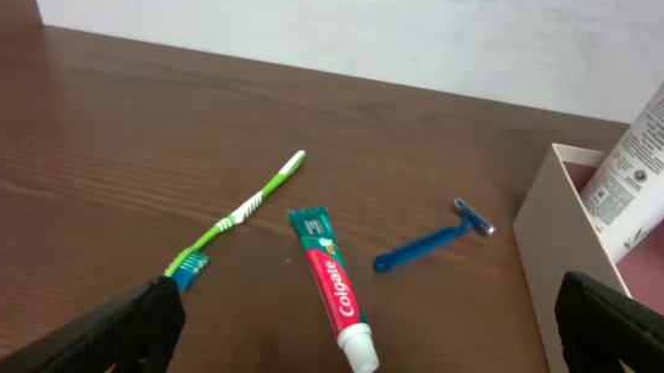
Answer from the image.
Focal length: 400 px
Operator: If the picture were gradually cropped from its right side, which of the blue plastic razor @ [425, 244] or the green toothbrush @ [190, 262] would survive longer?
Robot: The green toothbrush.
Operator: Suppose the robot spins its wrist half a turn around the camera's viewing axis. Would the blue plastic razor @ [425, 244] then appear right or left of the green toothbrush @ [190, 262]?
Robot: Left.
